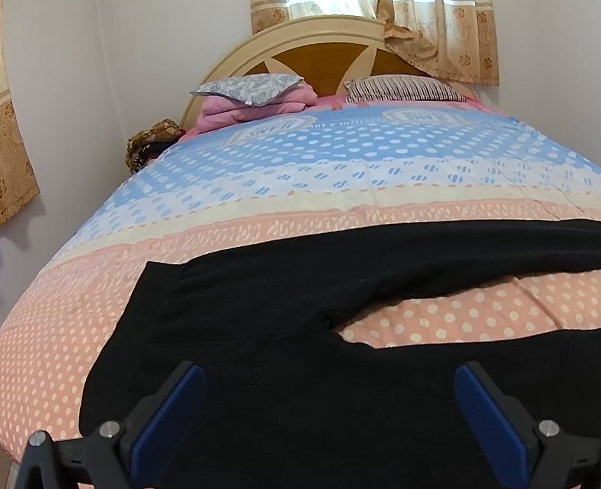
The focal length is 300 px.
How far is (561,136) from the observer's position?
1.492 metres

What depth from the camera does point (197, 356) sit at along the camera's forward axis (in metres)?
0.255

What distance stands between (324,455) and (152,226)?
0.536 metres

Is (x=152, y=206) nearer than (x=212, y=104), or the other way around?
(x=152, y=206)

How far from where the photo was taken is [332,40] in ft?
4.897

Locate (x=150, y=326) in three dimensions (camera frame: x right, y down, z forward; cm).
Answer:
(-16.9, 8.6, 29.8)

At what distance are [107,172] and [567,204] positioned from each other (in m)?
2.229

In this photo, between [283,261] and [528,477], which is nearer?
[528,477]

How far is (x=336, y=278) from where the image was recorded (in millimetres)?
304

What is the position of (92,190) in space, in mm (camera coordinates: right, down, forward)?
(-1294, -369, 1532)

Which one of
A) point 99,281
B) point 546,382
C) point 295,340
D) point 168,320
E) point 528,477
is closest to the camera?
point 528,477

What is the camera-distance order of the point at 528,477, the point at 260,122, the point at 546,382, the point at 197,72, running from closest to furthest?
the point at 528,477
the point at 546,382
the point at 260,122
the point at 197,72

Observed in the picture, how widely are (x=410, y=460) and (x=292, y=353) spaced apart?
0.413 feet

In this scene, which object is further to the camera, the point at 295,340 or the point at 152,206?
the point at 152,206

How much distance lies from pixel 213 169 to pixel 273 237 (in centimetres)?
44.0

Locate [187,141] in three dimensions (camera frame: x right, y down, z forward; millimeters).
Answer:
(-533, -491, 1295)

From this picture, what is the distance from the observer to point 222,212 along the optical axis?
529 mm

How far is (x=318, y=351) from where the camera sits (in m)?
0.229

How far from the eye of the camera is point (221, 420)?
0.644 feet

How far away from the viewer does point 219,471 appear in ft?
0.527

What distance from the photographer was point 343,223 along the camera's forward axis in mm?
429

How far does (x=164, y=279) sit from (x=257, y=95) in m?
1.161

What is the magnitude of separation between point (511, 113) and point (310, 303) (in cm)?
213.9
